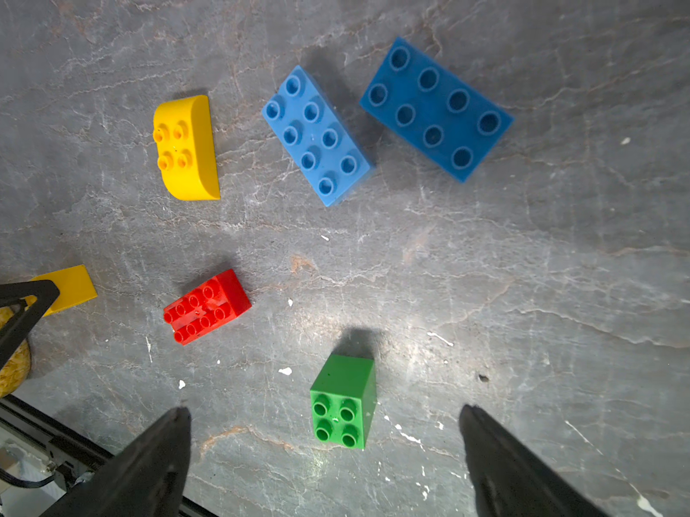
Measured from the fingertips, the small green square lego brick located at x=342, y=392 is 76 millimetres away.
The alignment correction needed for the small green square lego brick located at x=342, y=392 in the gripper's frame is 8 millimetres to the right and 51 millimetres down.
